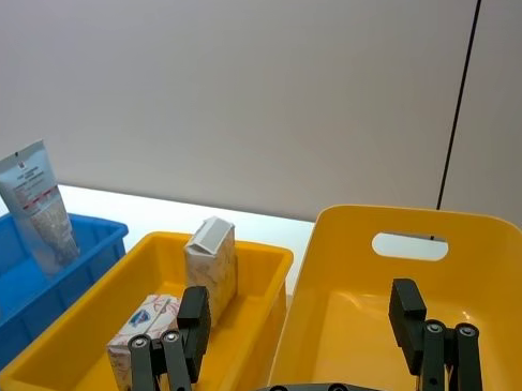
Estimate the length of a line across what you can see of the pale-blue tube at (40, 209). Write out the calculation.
Physical size ≈ 5.4 cm
Edge pixels: (16, 222), (61, 198)
Size in the image = √((61 - 16)² + (222 - 198)²) = 51 px
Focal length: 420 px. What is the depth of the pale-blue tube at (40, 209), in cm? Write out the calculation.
Depth = focal length × physical size / size in the image = 420 × 5.4 / 51 = 44.5 cm
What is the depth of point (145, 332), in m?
0.31
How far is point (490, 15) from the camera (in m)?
0.47
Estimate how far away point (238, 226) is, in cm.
66.5
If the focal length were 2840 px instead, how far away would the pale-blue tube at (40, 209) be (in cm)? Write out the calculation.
Depth = focal length × physical size / size in the image = 2840 × 5.4 / 51 = 300.7 cm
